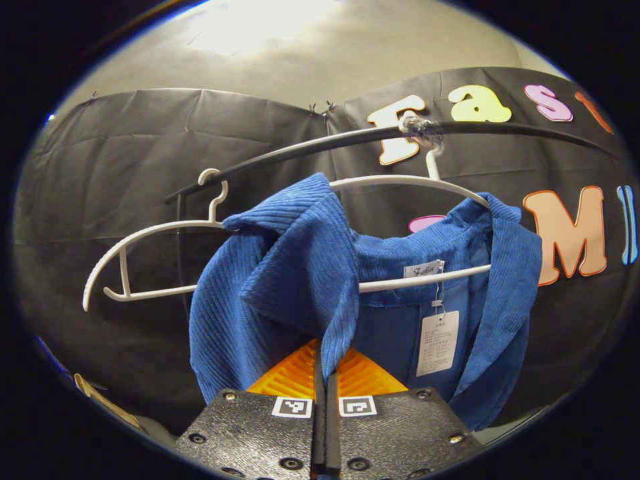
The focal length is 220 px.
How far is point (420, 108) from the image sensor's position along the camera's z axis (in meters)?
0.598

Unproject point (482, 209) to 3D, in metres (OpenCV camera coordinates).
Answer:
(0.176, -0.039, 0.181)

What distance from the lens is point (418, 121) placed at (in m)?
0.168

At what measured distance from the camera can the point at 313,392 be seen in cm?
7.3

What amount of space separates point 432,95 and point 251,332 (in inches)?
38.08

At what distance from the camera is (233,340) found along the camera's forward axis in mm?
108

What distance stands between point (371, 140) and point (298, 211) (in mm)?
145

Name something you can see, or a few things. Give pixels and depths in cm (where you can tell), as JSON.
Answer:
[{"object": "black rail", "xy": [299, 148], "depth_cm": 21.5}, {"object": "white tag", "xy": [438, 343], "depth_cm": 16.3}, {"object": "blue corduroy jacket", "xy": [286, 266], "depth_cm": 11.0}, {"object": "empty white hanger", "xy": [191, 223]}]

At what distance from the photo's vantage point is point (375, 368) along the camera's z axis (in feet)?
0.299

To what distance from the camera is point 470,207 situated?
0.187 meters

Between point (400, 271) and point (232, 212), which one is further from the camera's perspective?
point (232, 212)

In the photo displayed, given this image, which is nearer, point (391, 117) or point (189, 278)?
point (189, 278)

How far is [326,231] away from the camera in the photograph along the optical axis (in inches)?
4.23

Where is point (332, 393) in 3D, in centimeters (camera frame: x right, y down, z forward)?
(0.5, 7.6, 7.1)

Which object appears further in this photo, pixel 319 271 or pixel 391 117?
pixel 391 117

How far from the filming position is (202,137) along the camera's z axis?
0.535m

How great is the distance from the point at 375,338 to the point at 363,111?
1.008 metres

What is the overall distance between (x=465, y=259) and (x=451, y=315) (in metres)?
0.067
